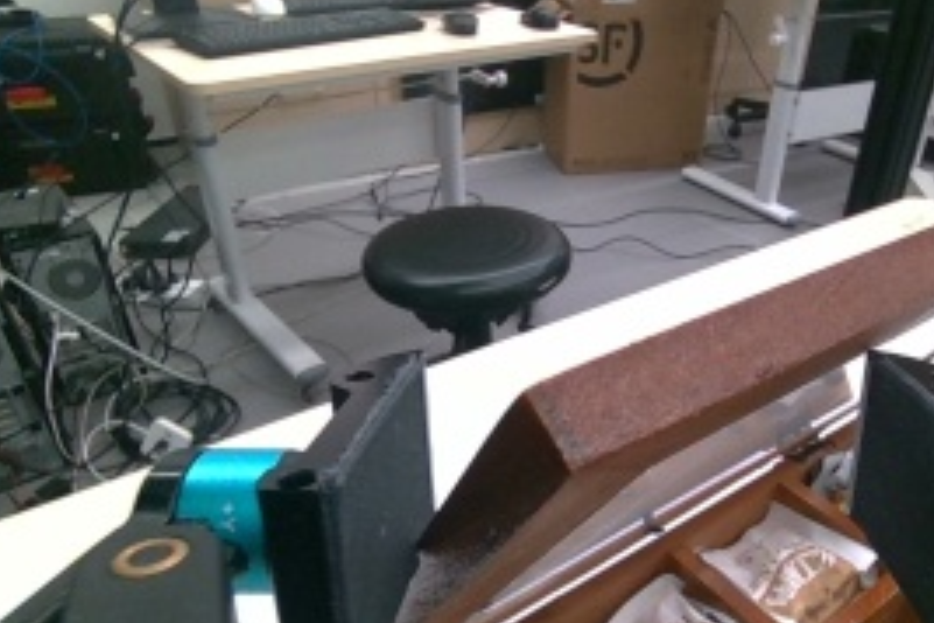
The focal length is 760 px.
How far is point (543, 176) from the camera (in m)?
2.660
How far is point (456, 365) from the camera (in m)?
0.488
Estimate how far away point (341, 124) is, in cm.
179.5
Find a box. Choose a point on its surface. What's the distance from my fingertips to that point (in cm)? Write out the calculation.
Where the fingertips would meet: pixel (645, 412), depth ~ 11.2 cm
Box: pixel (631, 89), depth ~ 260.4 cm
Forward = object depth - fingertip depth = 260.4 - 11.2 = 249.2 cm
Right of the fingertips ~ 17.4 cm
Down from the fingertips ~ -106.6 cm
Total distance = sqrt(forward**2 + right**2 + down**2) = sqrt(249.2**2 + 17.4**2 + (-106.6)**2) = 271.6 cm
